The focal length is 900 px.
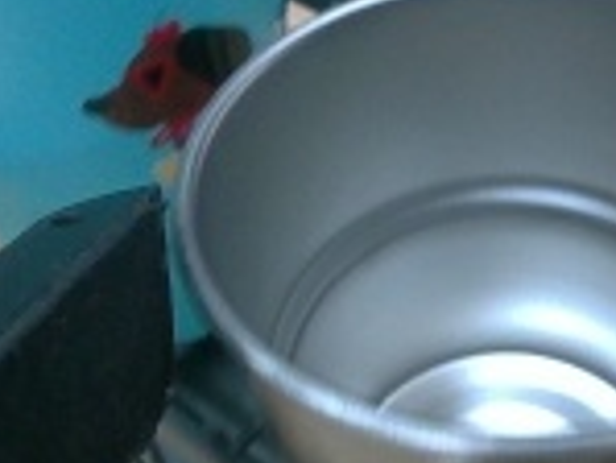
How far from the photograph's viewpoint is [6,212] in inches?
6.48

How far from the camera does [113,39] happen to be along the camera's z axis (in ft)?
0.442

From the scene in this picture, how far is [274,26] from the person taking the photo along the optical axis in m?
0.159

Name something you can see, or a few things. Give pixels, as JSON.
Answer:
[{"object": "steel cup", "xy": [522, 279]}]

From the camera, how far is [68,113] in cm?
14.2

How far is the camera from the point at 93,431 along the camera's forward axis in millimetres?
80

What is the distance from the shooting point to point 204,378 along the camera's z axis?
21.8 cm
